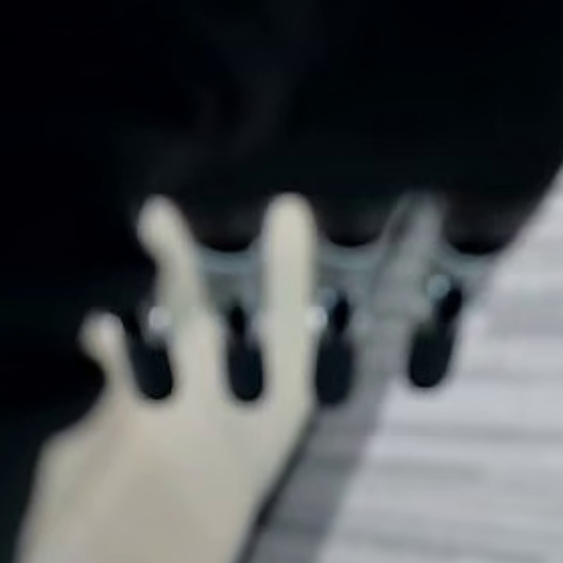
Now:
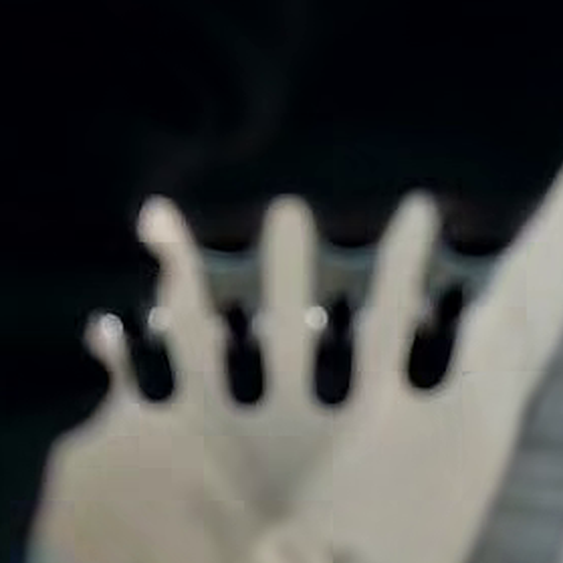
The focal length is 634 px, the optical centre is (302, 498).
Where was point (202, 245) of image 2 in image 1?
on the gripper
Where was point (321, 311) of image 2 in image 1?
on the gripper
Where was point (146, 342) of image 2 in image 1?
on the gripper
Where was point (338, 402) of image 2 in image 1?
on the gripper
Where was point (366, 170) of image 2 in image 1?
on the gripper
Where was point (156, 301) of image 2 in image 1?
on the gripper
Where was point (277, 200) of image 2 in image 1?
on the gripper
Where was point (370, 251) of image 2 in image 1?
on the gripper
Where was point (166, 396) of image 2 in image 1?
on the gripper
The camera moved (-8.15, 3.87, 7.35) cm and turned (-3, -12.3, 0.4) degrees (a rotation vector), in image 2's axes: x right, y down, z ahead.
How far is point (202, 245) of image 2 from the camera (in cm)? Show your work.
Match in image 1: it moves with the camera, so can't triangulate
Depth ≈ 10.5 cm
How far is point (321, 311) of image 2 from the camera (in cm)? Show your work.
Match in image 1: it moves with the camera, so can't triangulate
Depth ≈ 12.2 cm
